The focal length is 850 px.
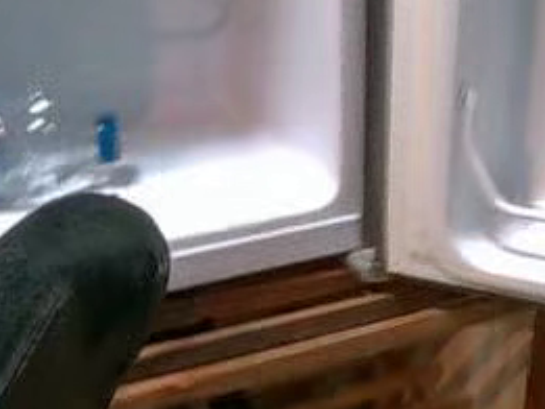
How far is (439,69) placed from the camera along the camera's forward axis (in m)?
0.351

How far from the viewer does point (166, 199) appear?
1.693ft

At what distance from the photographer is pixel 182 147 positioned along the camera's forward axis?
0.595 m

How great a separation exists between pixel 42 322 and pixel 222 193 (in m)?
0.451

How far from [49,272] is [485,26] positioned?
1.023ft

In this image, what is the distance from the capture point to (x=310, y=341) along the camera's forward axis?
489mm

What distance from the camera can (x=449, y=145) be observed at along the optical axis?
0.364 m

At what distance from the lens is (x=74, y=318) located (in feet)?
0.255

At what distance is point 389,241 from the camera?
47.2cm

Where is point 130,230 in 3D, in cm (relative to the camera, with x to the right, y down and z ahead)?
(-1.6, 0.3, 9.5)

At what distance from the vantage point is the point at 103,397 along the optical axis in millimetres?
90

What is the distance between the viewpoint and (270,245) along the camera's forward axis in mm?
492

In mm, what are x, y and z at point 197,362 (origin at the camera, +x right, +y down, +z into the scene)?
(-40, 85, 468)

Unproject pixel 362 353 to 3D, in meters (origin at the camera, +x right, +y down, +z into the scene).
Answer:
(0.052, 0.086, 0.495)

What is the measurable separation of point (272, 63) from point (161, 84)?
0.118 meters
